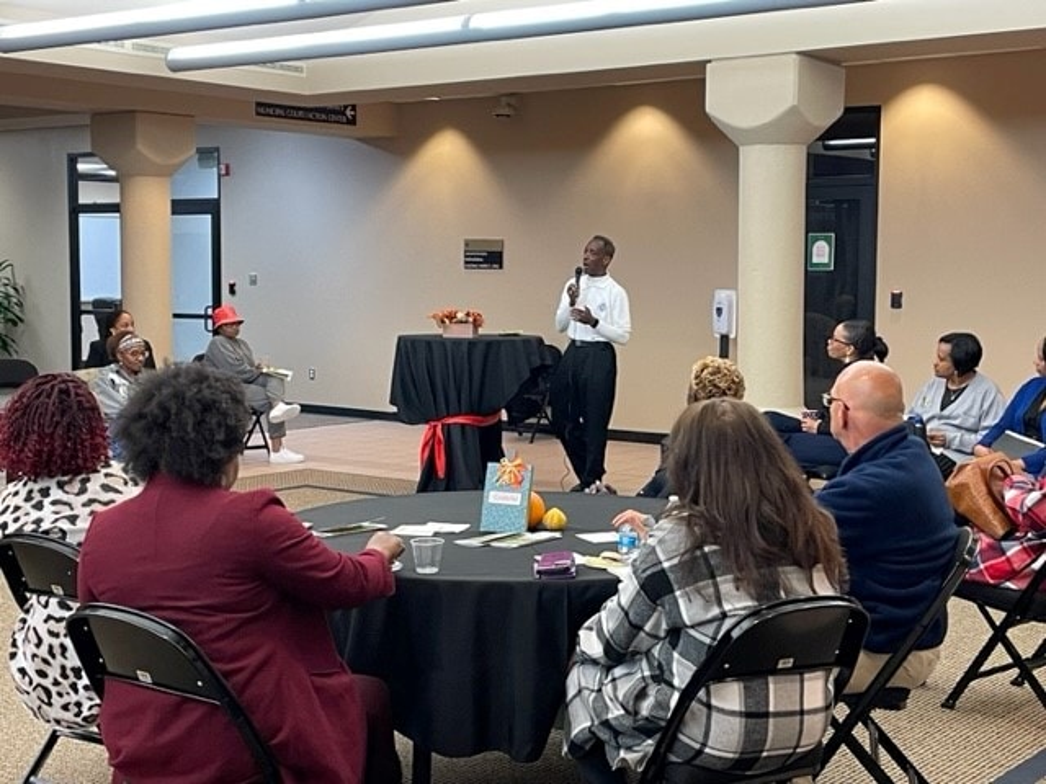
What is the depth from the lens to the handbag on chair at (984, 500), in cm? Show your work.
Edges: (994, 452), (994, 539)
True span across the line of sight ~ 28.3 cm
Span in the image = 539 - 452 = 87 px
Focal length ~ 1440 px
Depth = focal length * true span / span in the image = 1440 * 28.3 / 87 = 468.4 cm
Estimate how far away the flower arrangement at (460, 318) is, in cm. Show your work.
Edges: (429, 316), (484, 320)
True span across the line of sight ~ 32.5 cm
Span in the image = sqrt((484 - 429)**2 + (320 - 316)**2) = 55 px
Depth = focal length * true span / span in the image = 1440 * 32.5 / 55 = 850.9 cm
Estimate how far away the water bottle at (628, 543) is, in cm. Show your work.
Edges: (627, 525), (627, 562)
True span across the line of sight ~ 9.3 cm
Span in the image = 562 - 525 = 37 px
Depth = focal length * true span / span in the image = 1440 * 9.3 / 37 = 361.9 cm
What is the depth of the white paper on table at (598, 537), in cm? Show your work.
Edges: (576, 537), (617, 534)
True span across the line of sight ~ 11.2 cm
Span in the image = sqrt((617 - 576)**2 + (537 - 534)**2) = 41 px
Depth = focal length * true span / span in the image = 1440 * 11.2 / 41 = 393.4 cm
